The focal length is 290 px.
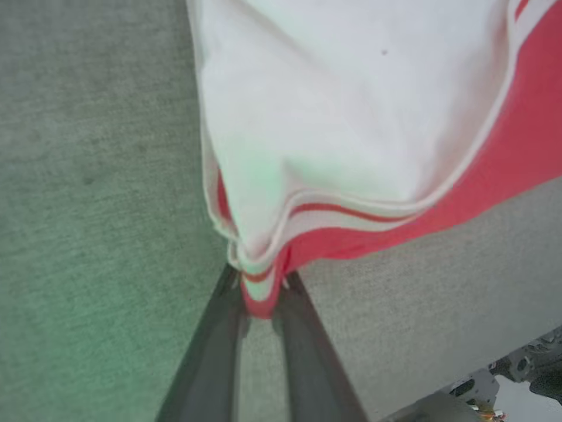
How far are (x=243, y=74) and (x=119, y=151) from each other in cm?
4.0

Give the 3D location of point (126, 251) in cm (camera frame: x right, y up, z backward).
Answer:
(-4.5, -1.2, -8.1)

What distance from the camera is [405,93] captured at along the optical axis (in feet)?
0.290

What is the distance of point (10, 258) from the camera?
0.073 metres

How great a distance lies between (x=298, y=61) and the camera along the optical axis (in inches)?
3.05

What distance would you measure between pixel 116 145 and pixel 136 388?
0.079m

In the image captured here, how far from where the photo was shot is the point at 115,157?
0.248ft

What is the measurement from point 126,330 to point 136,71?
76 mm

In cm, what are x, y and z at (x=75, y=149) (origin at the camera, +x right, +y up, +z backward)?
(-5.5, 1.6, -7.3)

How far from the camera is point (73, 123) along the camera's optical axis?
7.1 centimetres

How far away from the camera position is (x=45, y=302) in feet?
0.257

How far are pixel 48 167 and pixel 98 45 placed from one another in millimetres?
35

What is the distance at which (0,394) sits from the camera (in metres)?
0.081

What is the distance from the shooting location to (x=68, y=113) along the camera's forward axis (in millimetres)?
71

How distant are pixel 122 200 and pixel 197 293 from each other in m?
0.036

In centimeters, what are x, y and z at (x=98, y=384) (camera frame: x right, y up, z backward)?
(-5.9, -5.6, -8.8)

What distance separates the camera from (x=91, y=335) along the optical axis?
3.31 inches

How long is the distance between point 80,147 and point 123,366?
0.069 meters
